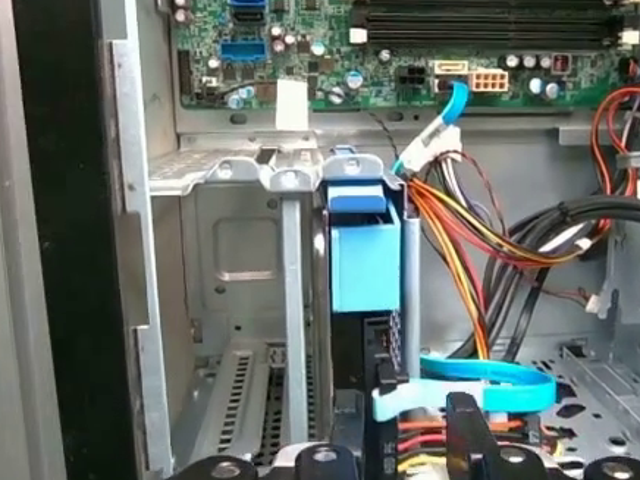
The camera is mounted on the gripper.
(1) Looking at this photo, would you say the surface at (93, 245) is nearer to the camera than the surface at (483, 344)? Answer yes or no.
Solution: Yes
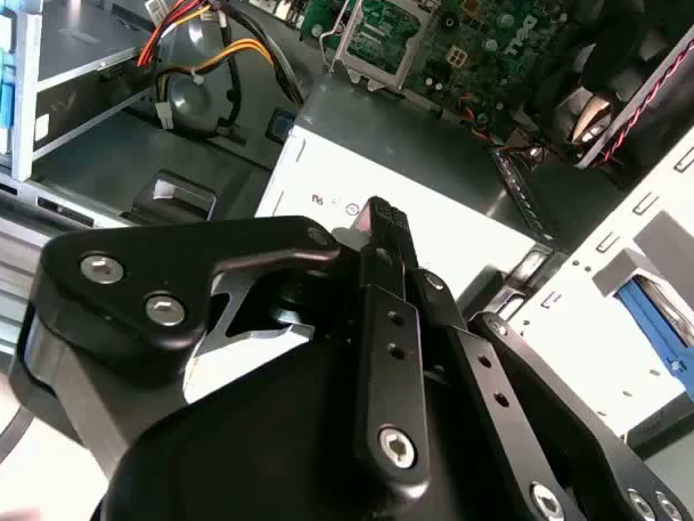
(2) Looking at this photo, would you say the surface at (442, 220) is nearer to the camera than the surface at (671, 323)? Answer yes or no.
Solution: Yes
